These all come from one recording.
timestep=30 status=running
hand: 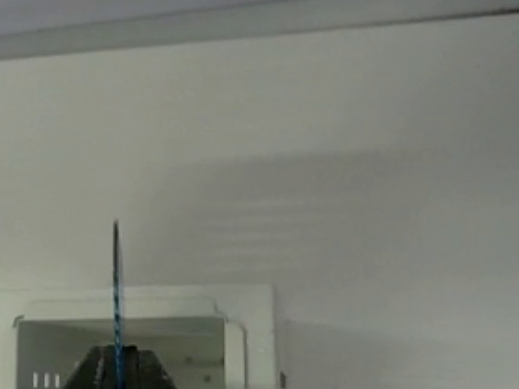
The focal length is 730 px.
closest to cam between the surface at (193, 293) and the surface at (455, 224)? The surface at (193, 293)
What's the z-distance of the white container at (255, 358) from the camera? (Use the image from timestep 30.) Roughly 24.2 cm
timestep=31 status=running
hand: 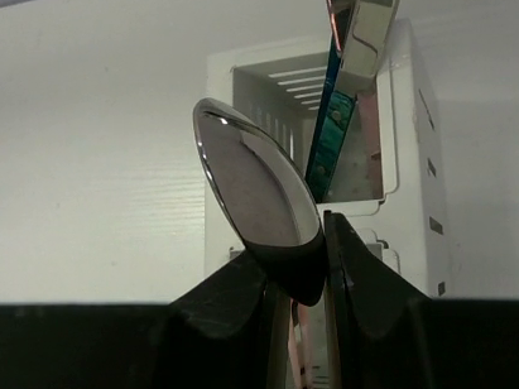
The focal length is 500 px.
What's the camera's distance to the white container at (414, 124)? Roughly 21.5 cm
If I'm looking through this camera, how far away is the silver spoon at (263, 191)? Roughly 10.7 cm
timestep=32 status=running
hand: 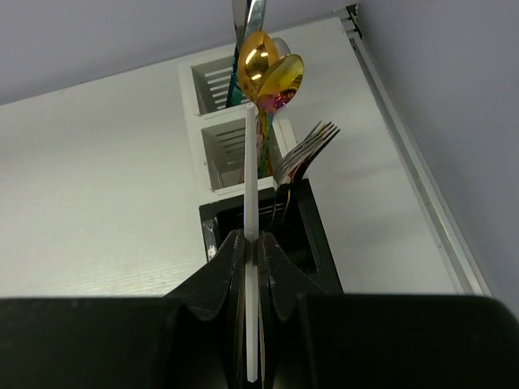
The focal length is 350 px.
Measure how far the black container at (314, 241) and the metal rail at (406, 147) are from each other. Roughly 27.1 cm
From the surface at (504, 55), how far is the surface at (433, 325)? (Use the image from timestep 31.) Roughly 34.2 cm
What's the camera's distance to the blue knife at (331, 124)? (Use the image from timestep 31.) Roughly 25.3 cm
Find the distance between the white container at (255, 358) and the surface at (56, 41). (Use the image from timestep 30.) Roughly 27.0 cm
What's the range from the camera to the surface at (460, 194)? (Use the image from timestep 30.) Roughly 38.3 cm
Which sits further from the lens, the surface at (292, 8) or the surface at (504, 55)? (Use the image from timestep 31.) The surface at (292, 8)
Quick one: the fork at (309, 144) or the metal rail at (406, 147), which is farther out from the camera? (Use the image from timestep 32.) The metal rail
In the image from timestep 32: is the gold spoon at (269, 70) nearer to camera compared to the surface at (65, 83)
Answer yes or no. Yes
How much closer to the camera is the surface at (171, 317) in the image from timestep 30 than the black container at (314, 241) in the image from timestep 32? 5.6 cm
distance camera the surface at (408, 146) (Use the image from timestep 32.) Roughly 49.7 cm
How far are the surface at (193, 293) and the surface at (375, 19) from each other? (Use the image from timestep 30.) Roughly 23.0 cm
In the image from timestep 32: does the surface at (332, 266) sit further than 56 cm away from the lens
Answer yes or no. No
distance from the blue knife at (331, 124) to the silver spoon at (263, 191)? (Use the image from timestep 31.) Roughly 15.5 cm
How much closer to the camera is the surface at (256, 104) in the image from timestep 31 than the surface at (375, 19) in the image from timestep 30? 15.0 cm
